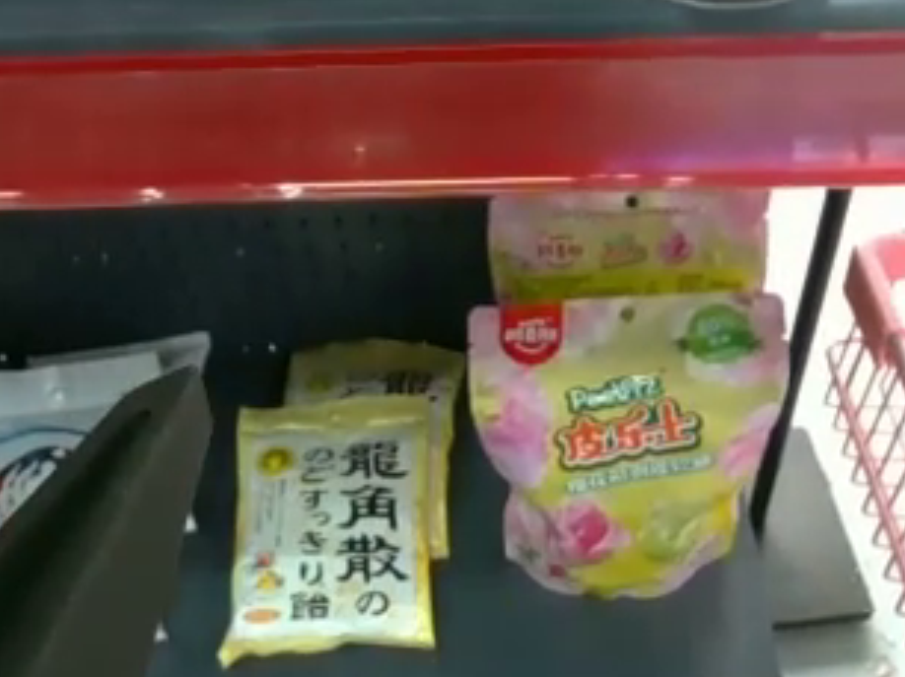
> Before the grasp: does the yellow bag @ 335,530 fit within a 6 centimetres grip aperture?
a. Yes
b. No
b
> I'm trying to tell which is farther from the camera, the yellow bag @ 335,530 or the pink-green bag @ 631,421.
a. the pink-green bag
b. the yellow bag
b
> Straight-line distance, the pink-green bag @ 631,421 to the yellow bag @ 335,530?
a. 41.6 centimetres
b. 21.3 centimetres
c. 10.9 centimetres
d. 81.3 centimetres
b
